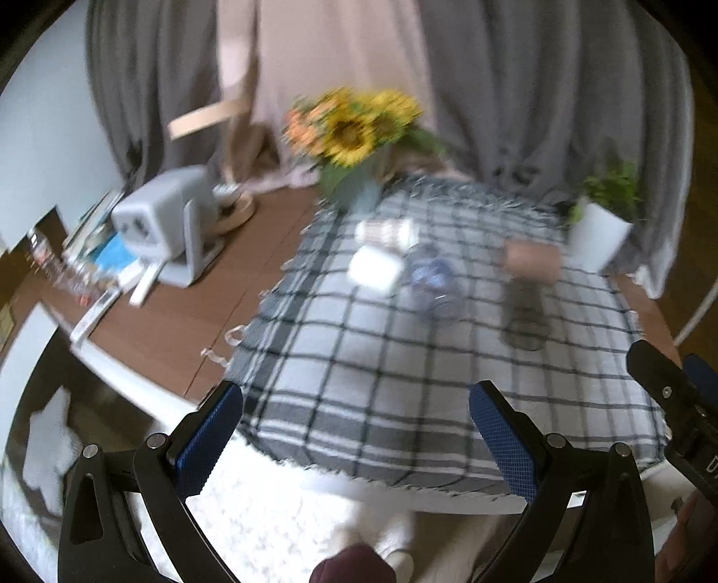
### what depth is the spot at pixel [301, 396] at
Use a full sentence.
Along the camera's viewing axis, the spot at pixel [301, 396] is 29.8 centimetres out.

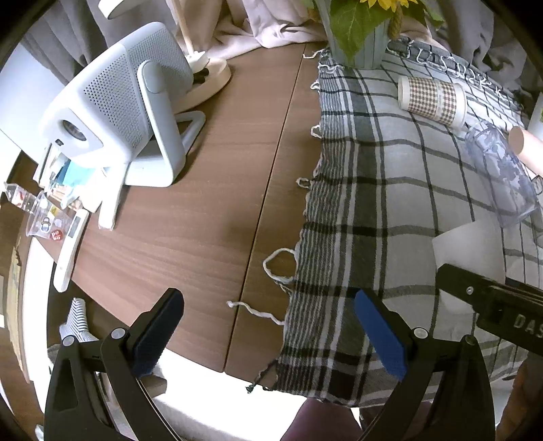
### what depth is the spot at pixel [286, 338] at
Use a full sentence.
Along the camera's viewing axis, the spot at pixel [286, 338] is 15.4 centimetres out.

